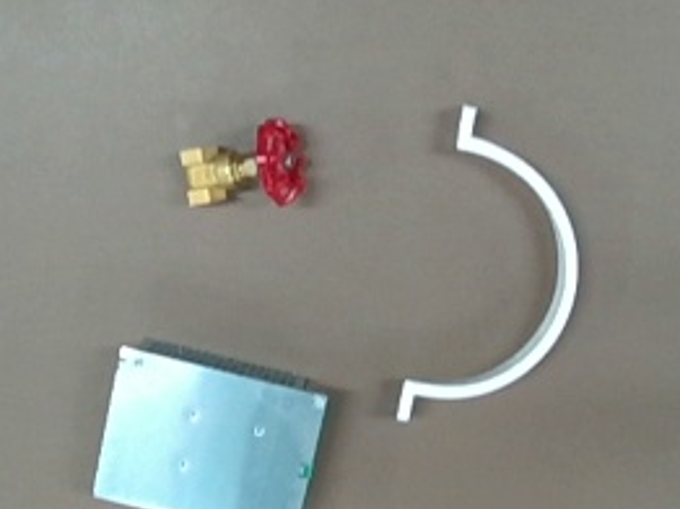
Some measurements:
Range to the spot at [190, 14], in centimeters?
62.8 centimeters
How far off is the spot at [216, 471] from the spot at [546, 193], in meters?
0.264 meters
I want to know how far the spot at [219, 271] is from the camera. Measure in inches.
25.4 inches
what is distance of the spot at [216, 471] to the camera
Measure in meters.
0.623 meters
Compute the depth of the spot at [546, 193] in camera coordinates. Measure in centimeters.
60.4 centimeters
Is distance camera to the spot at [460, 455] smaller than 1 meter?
Yes
